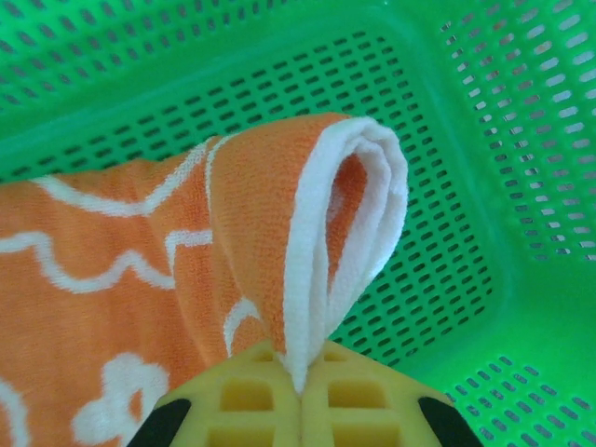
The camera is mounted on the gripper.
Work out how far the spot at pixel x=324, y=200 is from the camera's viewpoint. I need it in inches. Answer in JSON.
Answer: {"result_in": 2.9}
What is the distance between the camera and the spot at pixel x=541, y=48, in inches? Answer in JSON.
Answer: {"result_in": 5.8}
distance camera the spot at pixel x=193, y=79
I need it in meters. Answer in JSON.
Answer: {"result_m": 0.171}
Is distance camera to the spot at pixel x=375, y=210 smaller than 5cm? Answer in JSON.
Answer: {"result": false}
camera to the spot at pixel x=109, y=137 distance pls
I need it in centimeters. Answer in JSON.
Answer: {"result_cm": 16.6}
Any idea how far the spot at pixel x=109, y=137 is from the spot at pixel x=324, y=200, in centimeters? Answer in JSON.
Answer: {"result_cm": 13.6}
